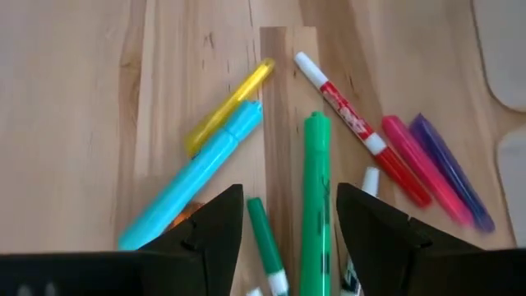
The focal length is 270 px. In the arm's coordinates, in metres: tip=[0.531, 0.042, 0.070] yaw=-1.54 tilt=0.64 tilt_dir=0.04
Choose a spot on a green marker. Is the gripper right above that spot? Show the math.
Green marker: pixel (316, 197)
Going straight down, the gripper lands at: (284, 205)
Offset right in the image ~ 0.019 m
Offset up in the image ~ 0.004 m
Image right, in the arm's axes = (cos(yaw), sin(yaw)) = (cos(-1.54), sin(-1.54)) = (0.031, -1.000)
Image up, in the arm's axes = (-sin(yaw), cos(yaw)) = (1.000, 0.031)
Move = offset right * image right + offset up * image up = 0.019 * (0.031, -1.000) + 0.004 * (1.000, 0.031) = (0.005, -0.019) m
Goal = tip + move = (0.531, 0.042) + (0.005, -0.019) = (0.536, 0.023) m
Distance to move = sqrt(0.005**2 + (-0.019)**2) = 0.01965 m
Lined up (within 0.02 m)? 0.01965 < 0.02, so yes
